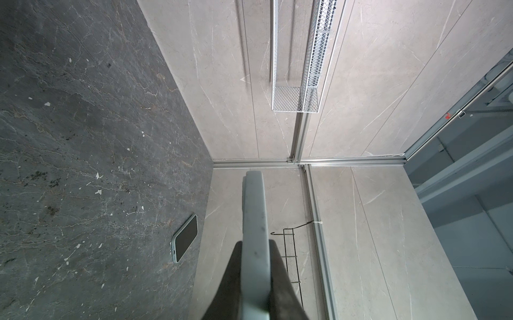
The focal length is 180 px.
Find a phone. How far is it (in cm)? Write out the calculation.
Pixel: (184, 237)
Edge pixels: (172, 254), (197, 218)
Size in the image = sqrt((197 - 172)^2 + (254 - 218)^2) = 44 px
Actual size: about 14.7 cm
Distance from the camera = focal length * actual size / size in the image = 180 * 14.7 / 44 = 60.1 cm
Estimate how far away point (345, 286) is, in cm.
64.6
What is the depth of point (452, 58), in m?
0.498
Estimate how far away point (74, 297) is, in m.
0.248
